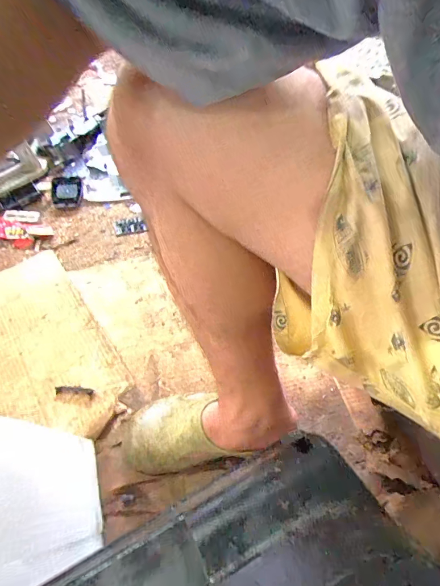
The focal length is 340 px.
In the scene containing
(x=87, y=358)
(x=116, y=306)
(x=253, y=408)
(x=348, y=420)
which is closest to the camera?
(x=253, y=408)

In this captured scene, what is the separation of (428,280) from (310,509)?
0.566 ft

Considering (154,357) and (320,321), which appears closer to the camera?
(320,321)

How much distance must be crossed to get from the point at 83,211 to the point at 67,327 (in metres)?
0.396

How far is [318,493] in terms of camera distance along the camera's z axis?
197mm

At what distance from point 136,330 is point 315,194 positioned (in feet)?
1.670

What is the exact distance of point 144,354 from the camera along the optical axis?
64.2 centimetres

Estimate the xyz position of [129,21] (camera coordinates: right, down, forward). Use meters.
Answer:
(-0.044, -0.133, 0.165)

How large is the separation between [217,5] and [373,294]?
20.6 centimetres

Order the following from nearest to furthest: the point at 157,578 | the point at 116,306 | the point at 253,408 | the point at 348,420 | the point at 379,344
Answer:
the point at 157,578 → the point at 379,344 → the point at 253,408 → the point at 348,420 → the point at 116,306

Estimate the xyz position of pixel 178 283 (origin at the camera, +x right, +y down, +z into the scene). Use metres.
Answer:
(-0.040, -0.010, 0.327)

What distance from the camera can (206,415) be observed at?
489 millimetres

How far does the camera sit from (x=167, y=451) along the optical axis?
48.8 cm

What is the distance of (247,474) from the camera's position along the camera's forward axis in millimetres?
218

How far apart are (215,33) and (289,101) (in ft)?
0.258

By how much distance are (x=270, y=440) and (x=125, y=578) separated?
0.970ft

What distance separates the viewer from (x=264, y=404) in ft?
1.439

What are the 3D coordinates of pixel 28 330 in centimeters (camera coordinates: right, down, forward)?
(-38.3, 7.5, 67.6)

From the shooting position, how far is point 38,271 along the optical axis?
770 mm

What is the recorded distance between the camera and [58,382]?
1.978 feet

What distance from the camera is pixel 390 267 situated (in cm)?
24.2

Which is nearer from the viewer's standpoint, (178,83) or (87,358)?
(178,83)

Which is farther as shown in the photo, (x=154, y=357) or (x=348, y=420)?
(x=154, y=357)
